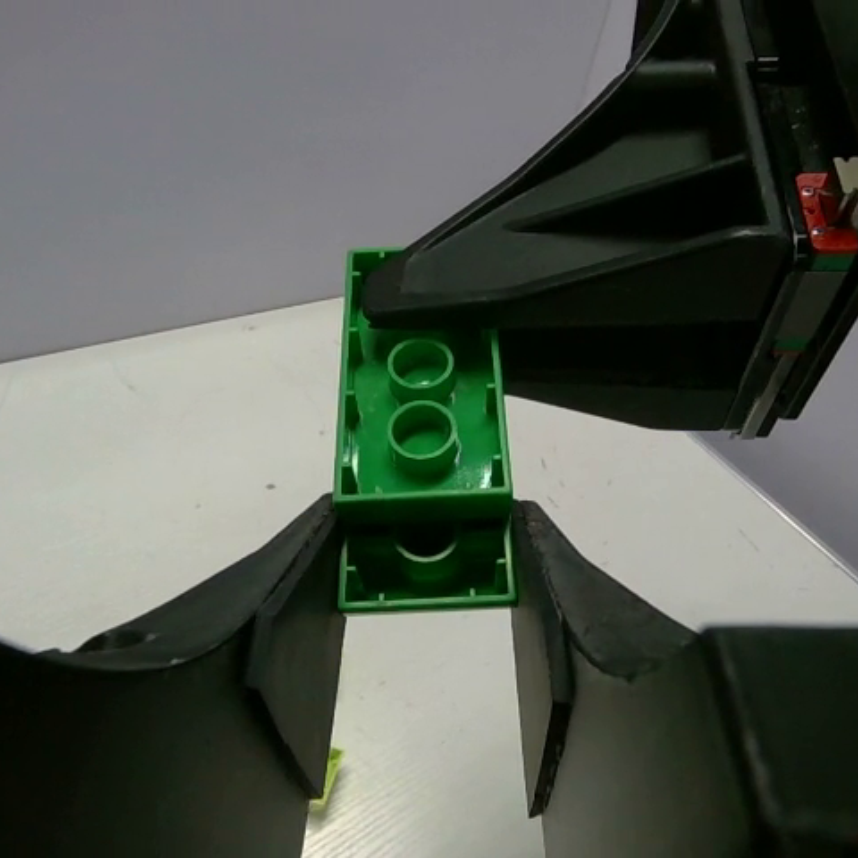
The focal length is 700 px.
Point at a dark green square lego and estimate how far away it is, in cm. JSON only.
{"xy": [420, 454], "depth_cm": 12.6}
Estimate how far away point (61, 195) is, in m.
0.525
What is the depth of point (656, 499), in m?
0.615
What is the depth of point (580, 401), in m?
0.160
